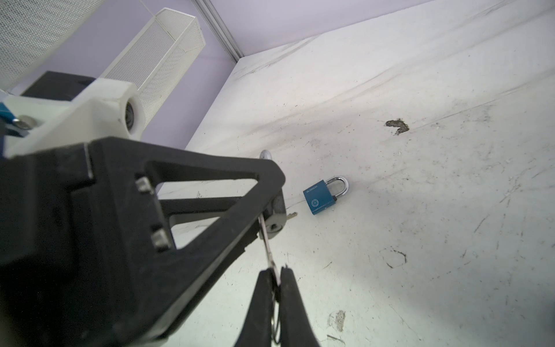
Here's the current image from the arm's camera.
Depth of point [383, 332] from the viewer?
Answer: 187 mm
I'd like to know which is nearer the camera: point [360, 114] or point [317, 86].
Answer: Point [360, 114]
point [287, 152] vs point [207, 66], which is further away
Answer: Point [207, 66]
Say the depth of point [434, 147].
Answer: 242 mm
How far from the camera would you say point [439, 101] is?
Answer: 266 mm
